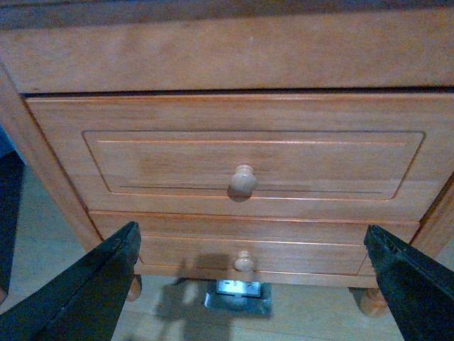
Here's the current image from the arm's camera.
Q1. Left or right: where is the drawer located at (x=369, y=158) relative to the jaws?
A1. Right

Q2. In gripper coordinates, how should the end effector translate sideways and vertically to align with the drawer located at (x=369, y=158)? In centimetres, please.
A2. Right by 12.0 cm, down by 4.4 cm

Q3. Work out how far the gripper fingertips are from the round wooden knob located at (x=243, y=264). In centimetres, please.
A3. 27.8 cm

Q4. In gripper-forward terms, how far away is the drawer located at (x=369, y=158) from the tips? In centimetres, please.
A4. 14.9 cm

